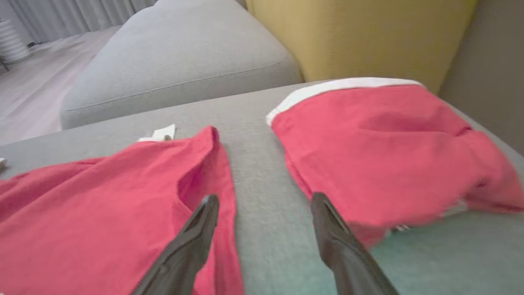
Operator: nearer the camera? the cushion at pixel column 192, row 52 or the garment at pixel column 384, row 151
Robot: The garment
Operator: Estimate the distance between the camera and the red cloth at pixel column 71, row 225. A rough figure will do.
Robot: 17 cm
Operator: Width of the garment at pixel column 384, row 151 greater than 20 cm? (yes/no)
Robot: No
